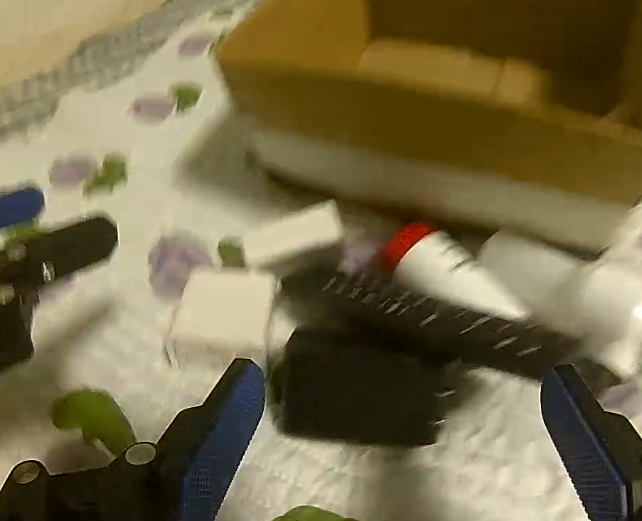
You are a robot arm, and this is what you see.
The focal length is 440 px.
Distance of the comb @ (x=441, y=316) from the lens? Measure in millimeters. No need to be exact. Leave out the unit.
169
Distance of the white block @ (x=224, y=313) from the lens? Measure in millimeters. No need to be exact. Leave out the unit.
209
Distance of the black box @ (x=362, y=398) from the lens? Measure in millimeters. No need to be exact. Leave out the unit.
166
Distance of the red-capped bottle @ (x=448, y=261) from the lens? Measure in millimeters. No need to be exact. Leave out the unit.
207
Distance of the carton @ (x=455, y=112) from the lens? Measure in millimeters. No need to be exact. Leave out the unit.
164
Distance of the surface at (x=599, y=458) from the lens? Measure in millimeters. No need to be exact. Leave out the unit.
67
